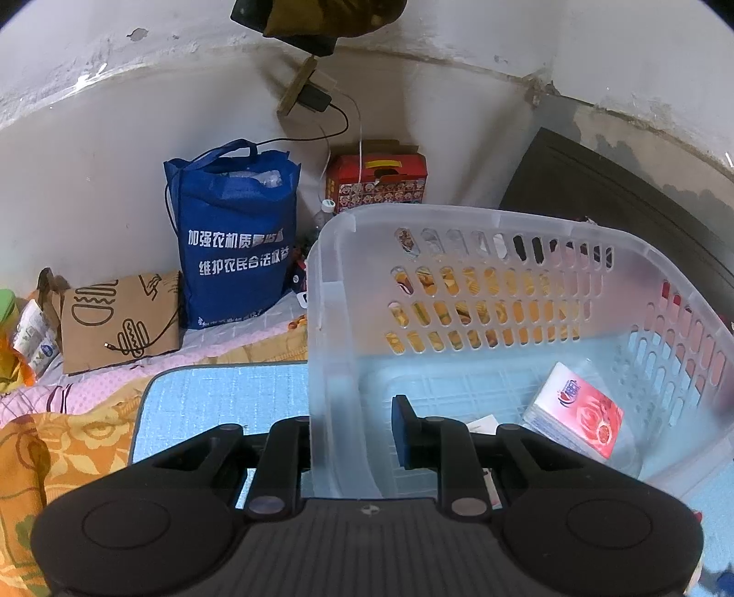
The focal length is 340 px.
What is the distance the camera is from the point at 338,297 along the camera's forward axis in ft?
0.459

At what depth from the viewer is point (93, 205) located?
0.507m

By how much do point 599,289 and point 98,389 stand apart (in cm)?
74.3

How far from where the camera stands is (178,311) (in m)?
0.655

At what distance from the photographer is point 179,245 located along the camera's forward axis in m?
0.581

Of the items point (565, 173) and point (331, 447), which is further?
point (565, 173)

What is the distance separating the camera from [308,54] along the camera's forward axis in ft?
1.763

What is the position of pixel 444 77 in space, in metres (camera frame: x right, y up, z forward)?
(0.202, 0.658, 0.708)

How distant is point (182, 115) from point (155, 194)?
177mm

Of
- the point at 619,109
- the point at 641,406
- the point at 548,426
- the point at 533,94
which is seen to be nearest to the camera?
the point at 548,426

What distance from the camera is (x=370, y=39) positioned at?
1.860 ft

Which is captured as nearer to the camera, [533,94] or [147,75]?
[147,75]

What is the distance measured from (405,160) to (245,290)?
0.525 meters

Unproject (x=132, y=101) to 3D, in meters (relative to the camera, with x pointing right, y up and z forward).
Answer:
(-0.444, 0.428, 0.423)

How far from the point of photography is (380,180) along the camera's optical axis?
792mm

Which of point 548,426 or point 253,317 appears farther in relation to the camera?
point 253,317

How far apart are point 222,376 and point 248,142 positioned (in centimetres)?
56.2

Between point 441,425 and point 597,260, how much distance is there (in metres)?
0.231

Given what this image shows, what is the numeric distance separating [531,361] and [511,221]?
132 millimetres

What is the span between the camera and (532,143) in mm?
954

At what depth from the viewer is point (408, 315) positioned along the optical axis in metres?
0.240

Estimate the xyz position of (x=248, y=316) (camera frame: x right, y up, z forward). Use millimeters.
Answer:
(-263, 24, 725)

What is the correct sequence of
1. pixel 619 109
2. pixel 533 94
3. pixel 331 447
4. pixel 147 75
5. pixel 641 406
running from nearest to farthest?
1. pixel 331 447
2. pixel 641 406
3. pixel 147 75
4. pixel 619 109
5. pixel 533 94
